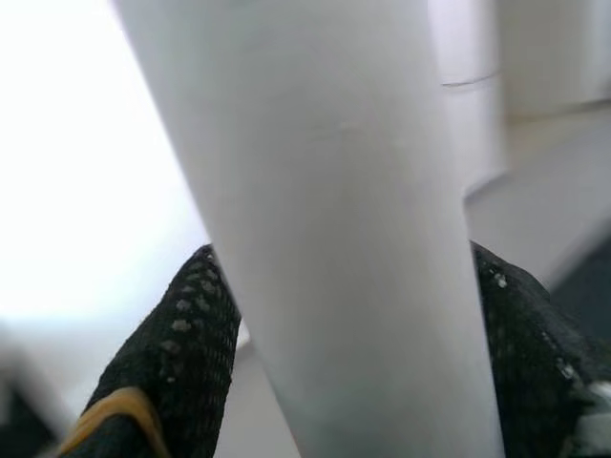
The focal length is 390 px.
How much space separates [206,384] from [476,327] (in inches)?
1.74

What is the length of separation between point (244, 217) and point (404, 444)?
42 mm

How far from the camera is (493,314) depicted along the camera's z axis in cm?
6.4

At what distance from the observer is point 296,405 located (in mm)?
61

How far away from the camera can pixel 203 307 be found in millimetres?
64

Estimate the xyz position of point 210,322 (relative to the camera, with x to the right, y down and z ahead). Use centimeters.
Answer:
(-1.5, 1.6, 6.3)

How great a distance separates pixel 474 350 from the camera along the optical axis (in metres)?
0.062

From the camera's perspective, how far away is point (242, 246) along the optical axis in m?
0.062

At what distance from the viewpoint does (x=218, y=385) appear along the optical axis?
6.2cm

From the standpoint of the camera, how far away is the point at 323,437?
6.0 centimetres

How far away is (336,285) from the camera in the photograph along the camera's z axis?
0.055 metres

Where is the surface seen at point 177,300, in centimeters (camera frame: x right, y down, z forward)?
(-2.1, 1.3, 6.4)

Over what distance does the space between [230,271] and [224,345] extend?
12 mm

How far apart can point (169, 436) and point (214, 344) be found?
14 millimetres

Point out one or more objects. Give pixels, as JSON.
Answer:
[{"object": "leg", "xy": [325, 209]}]
